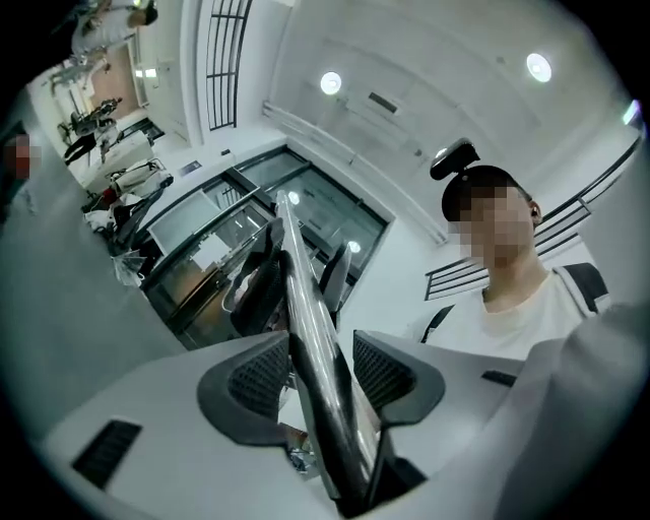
the point at (381, 203) distance to camera ... 3.54 m
farther of the point at (416, 150) and the point at (192, 199) ... the point at (416, 150)
viewer distance to the point at (212, 261) ... 2.14 m
depth of the point at (230, 189) ... 2.82 m
the point at (245, 232) camera range ... 2.50 m
sensor-to-point at (201, 260) distance ... 2.09 m
the point at (416, 150) → the point at (245, 232) length ... 4.07 m
